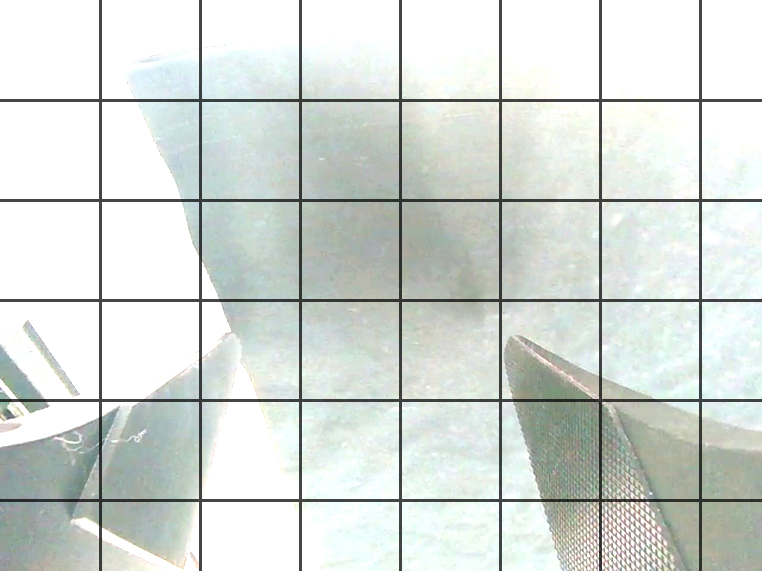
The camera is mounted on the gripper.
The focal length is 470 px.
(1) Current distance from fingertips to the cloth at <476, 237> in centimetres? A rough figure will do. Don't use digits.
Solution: Five centimetres
